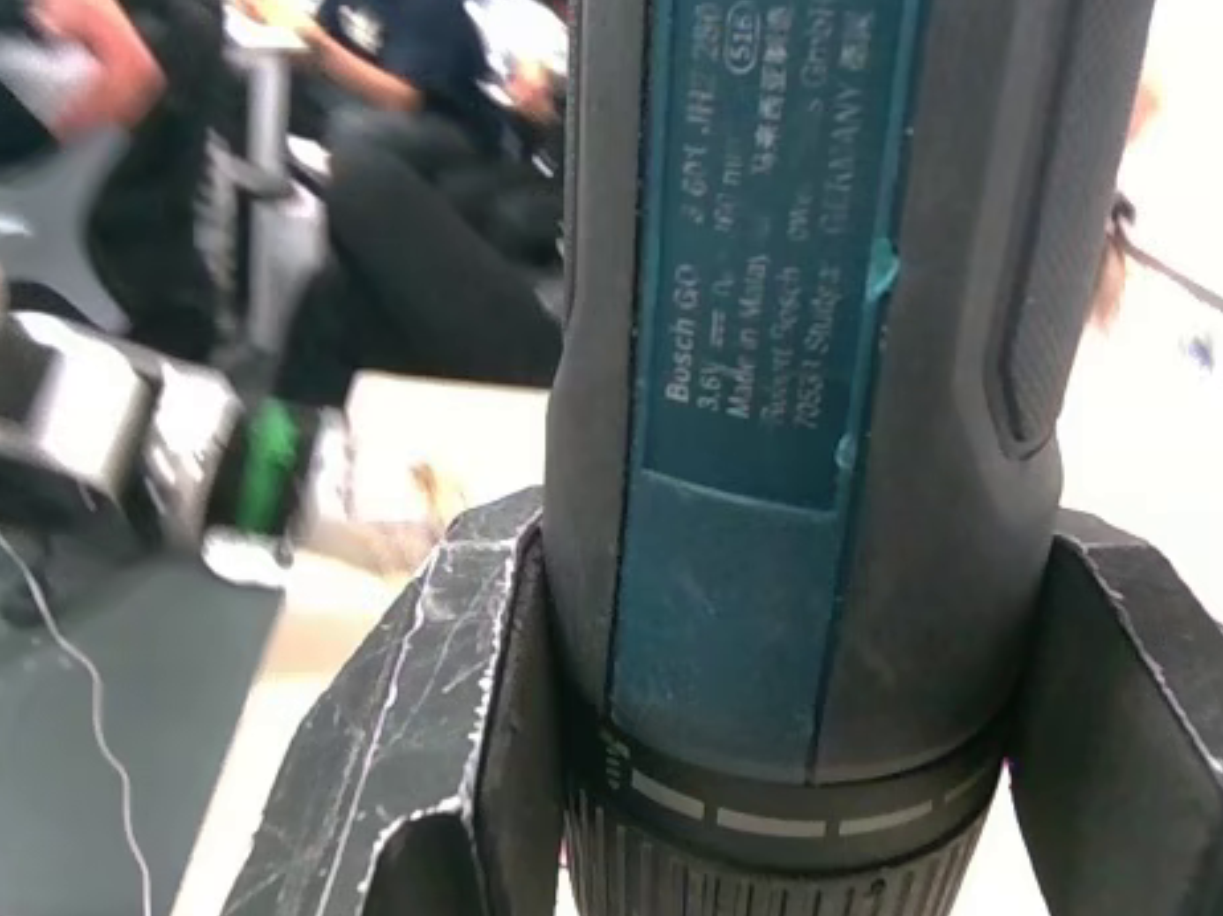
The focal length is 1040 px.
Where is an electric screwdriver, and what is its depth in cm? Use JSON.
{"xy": [864, 3], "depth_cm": 5.4}
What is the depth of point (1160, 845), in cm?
6.1
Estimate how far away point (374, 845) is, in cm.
5.5
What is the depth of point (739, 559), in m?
0.06
